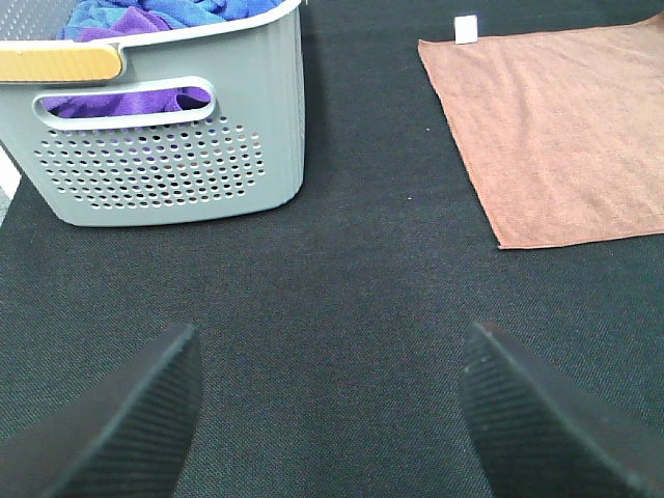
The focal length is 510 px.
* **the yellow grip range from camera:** 323 millimeters.
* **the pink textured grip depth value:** Pink textured grip not visible.
